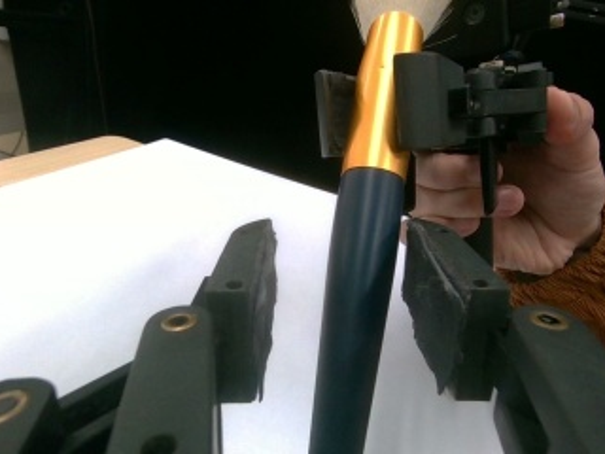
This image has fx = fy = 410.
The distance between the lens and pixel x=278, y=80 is 1027 mm.
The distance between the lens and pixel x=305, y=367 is 285 mm.
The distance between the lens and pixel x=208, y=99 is 1153 mm.
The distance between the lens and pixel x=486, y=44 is 185 mm.
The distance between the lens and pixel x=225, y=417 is 238 mm.
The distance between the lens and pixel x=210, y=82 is 1130 mm.
